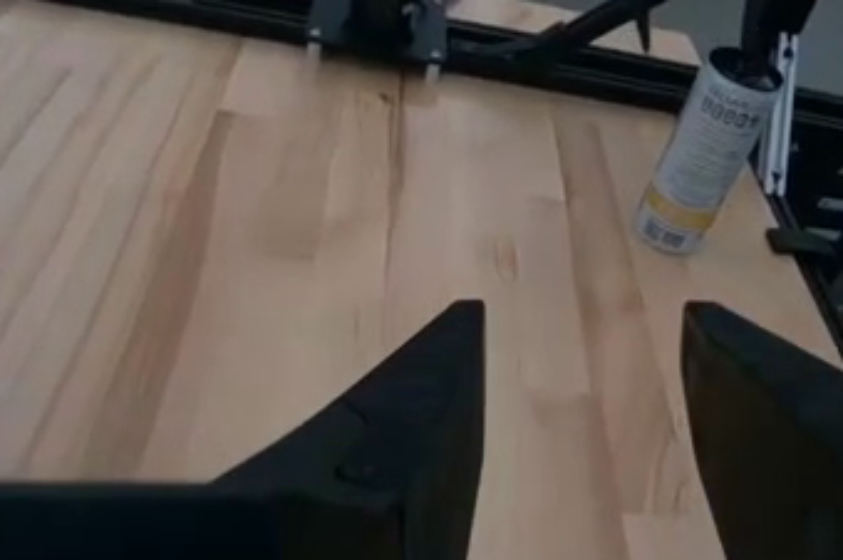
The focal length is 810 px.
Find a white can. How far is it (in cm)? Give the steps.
Position in the image: (732, 97)
Edges: (671, 137), (739, 168)
Apparent span = √((739 − 671)² + (168 − 137)²) = 75 px
Real span ≈ 5.3 cm
Distance = focal length × real span / apparent span = 810 × 5.3 / 75 = 57.2 cm
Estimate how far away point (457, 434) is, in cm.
8.1
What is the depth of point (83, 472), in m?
0.385
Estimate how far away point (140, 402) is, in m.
0.421
